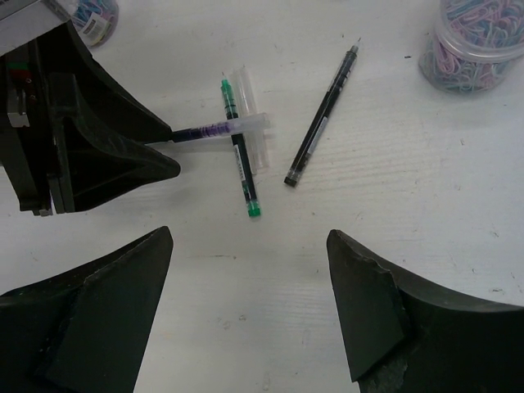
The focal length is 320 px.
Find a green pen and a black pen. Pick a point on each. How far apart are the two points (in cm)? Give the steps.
Green pen: pixel (239, 142), depth: about 25.9 cm
Black pen: pixel (319, 123), depth: about 24.4 cm
Offset across the image: about 6.3 cm
Depth offset = 25.9 - 24.4 = 1.5 cm
Total distance = sqrt(offset across the image^2 + depth offset^2) = sqrt(6.3^2 + 1.5^2) = 6.5 cm
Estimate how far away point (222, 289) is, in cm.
26.2
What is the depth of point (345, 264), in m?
0.121
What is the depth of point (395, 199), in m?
0.231
